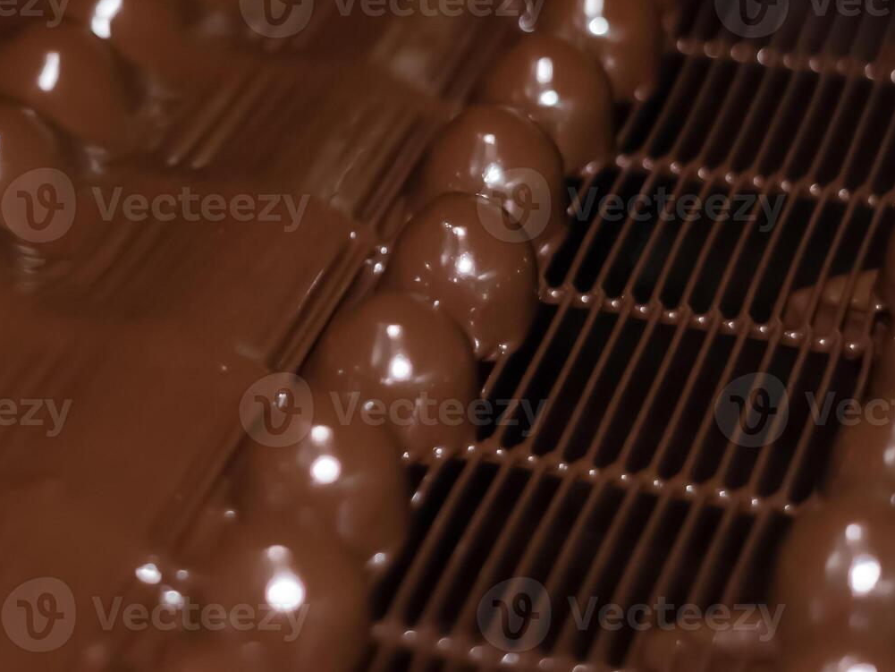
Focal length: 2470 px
Depth check: which is nearer the camera, the surface at (693, 317) or the round chocolate candy at (862, 575)?
Answer: the round chocolate candy at (862, 575)
Identify whichever of the chocolate candy at (335, 480) and the surface at (189, 198) lies farther from the camera.
Answer: the surface at (189, 198)
Say whether the surface at (402, 309) is located less than 37 in from the camera that shot this. (Y/N)
Answer: Y
please estimate depth for the surface at (666, 140)
(Unit: inches) Roughly is fine.
Answer: 18 in
How far would I have to move to get from the round chocolate candy at (862, 575) to the chocolate candy at (335, 480) in a straight line in inches? Roughly is fine.
Answer: 3 in
Judging from the image, how far is the surface at (402, 309) from the surface at (693, 317) in inches? Roughly is fine.
Answer: 2 in
